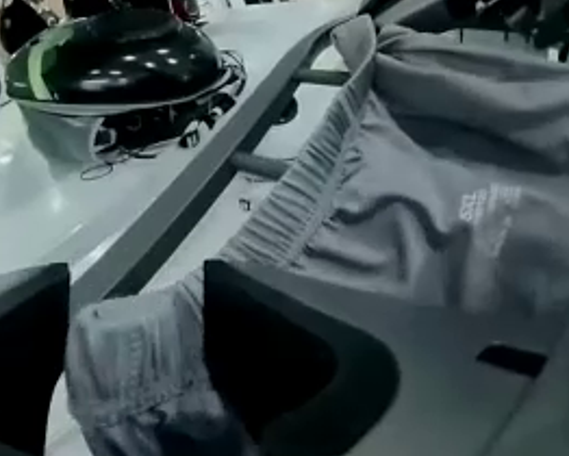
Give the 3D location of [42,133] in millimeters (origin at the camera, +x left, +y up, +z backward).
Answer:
(420, 145, -462)

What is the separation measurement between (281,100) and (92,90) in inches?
14.77

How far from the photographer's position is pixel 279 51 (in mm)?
794

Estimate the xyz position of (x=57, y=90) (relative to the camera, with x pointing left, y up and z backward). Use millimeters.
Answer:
(359, 210, -414)

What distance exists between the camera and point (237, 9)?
1.19m

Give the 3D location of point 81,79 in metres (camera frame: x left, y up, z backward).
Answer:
(0.313, 0.226, -0.418)

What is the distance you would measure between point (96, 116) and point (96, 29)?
6.39 inches

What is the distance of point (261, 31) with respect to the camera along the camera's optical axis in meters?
0.92

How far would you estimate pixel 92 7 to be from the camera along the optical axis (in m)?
0.74

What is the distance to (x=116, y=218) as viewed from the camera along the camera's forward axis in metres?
0.45

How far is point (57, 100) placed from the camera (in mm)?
425

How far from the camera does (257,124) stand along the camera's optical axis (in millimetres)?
215

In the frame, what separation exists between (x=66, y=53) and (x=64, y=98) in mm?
82

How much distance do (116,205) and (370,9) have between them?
16.59 inches

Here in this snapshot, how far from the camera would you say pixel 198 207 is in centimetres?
18.0

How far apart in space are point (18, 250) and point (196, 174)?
1.328 ft

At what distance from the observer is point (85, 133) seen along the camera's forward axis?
1.474 ft
